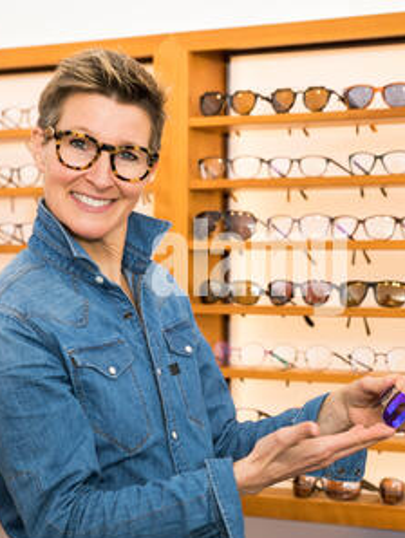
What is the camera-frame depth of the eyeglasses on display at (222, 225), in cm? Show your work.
Opposite edges: (194, 220), (257, 223)
True size across the view ≈ 23.2 cm
Apparent size = √((257 − 194)² + (223 − 220)²) = 63 px
Focal length ≈ 830 px
Depth = focal length × true size ÷ apparent size = 830 × 23.2 ÷ 63 = 305.7 cm
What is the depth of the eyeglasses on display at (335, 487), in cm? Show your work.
Opposite edges: (291, 485), (379, 490)
True size across the view ≈ 29.9 cm
Apparent size = √((379 − 291)² + (490 − 485)²) = 88 px
Depth = focal length × true size ÷ apparent size = 830 × 29.9 ÷ 88 = 282.0 cm
